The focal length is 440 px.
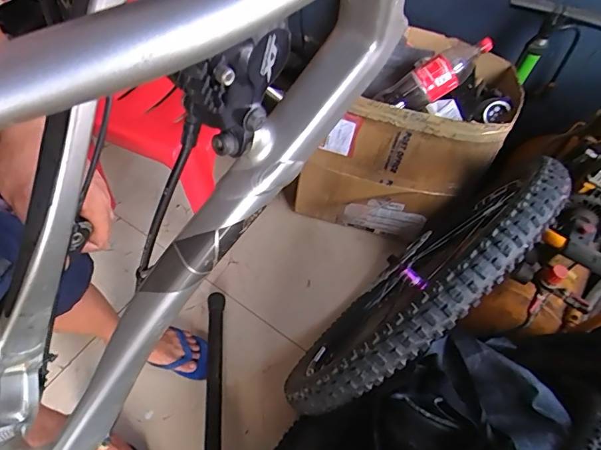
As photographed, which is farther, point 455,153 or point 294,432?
point 455,153

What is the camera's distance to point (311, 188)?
4.108 ft

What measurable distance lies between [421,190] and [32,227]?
0.962 m

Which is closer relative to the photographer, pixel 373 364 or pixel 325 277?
pixel 373 364

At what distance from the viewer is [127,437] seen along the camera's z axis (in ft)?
3.358

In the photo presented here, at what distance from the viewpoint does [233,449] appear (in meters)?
1.023

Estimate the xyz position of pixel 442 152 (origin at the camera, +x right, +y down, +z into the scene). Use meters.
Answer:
(0.326, -0.167, 1.005)

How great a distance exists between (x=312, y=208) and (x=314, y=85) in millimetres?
1122

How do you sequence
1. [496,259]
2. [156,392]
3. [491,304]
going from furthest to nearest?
[156,392] > [491,304] > [496,259]

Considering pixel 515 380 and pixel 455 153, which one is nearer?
pixel 515 380

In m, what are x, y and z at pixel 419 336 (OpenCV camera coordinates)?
(0.159, 0.150, 0.584)

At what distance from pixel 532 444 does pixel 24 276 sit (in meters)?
0.591

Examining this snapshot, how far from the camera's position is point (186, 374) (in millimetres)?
1097

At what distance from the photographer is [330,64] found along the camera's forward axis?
192mm

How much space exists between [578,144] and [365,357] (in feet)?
2.383

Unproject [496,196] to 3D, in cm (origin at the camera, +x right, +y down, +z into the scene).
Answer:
(42.8, -6.2, 95.2)

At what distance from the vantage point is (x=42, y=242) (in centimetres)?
29.3

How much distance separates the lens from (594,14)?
869 millimetres

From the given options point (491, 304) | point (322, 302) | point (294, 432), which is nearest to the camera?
point (294, 432)

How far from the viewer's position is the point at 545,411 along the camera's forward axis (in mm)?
609

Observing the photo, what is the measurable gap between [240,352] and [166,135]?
57.3 cm

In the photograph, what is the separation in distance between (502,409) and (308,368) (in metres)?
0.428

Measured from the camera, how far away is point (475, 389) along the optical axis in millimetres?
655
